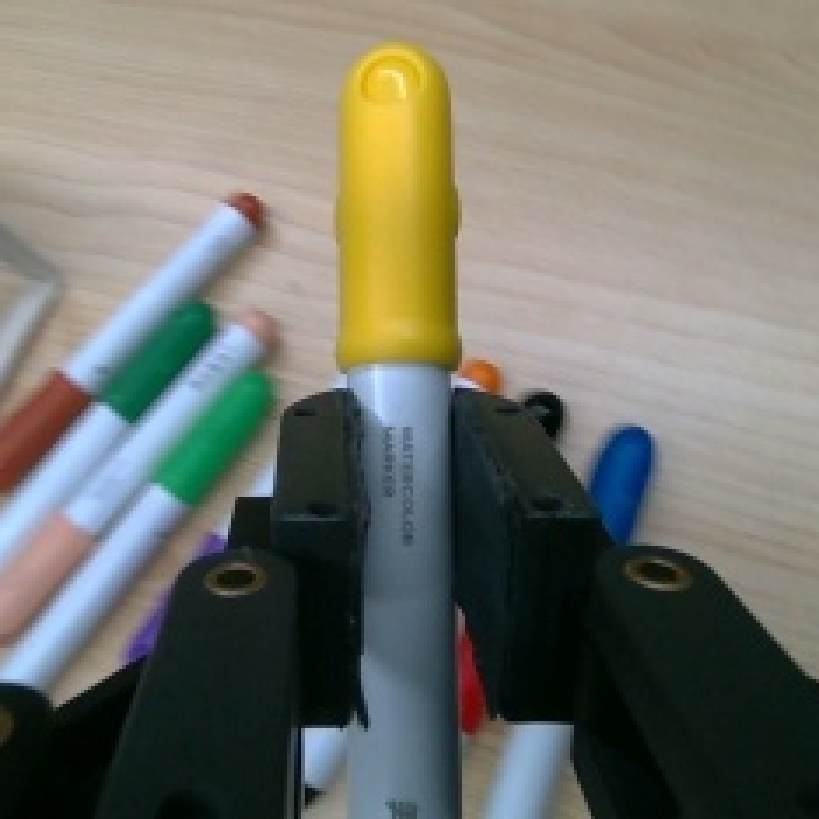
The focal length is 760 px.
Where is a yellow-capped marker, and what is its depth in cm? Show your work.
Position in the image: (397, 243)
Edge pixels: (337, 206), (460, 206)
Span in the image = 460 - 337 = 123 px
Real span ≈ 1.9 cm
Distance = focal length * real span / span in the image = 760 * 1.9 / 123 = 11.7 cm
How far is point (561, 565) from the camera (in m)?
0.075
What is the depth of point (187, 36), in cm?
31.3
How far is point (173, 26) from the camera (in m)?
0.317
